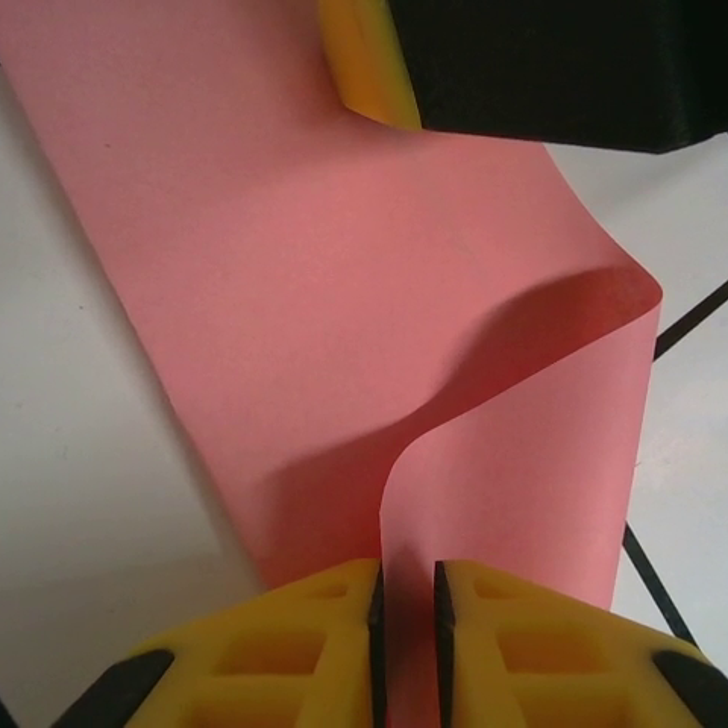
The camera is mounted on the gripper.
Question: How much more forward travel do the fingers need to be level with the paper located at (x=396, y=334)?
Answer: about 29mm

